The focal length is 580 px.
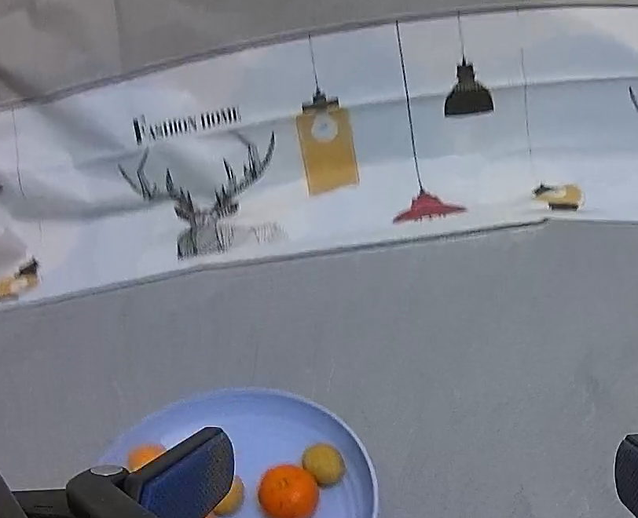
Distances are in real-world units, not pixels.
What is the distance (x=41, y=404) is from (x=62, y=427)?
0.141ft

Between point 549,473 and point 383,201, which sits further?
point 383,201

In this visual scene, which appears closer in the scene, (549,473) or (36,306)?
(549,473)

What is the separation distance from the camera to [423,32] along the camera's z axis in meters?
0.633

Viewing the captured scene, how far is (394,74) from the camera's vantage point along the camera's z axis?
0.654 metres

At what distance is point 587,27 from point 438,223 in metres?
0.307

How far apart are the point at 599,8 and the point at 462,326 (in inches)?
17.28

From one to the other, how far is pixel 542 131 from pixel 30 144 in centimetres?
63.1

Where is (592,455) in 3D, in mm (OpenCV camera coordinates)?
(181, 133, 350)

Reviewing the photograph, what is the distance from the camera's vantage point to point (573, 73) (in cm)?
63.5

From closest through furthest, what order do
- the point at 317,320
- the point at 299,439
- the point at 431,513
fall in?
the point at 431,513 → the point at 299,439 → the point at 317,320

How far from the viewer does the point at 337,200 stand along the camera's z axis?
2.224ft

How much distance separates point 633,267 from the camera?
1.657 ft

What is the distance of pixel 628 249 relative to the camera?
1.740 feet

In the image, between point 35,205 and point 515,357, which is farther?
point 35,205

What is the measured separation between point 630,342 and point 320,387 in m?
0.255

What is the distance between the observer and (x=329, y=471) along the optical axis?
35.9 centimetres

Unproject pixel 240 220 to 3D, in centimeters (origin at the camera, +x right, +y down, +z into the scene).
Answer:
(-9.1, -4.4, 67.7)

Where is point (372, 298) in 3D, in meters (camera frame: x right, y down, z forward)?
(0.048, 0.036, 0.531)

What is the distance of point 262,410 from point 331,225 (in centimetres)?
27.2

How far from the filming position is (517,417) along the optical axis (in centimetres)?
39.1

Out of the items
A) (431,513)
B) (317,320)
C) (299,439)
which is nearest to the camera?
(431,513)

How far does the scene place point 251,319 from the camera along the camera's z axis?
0.536 meters
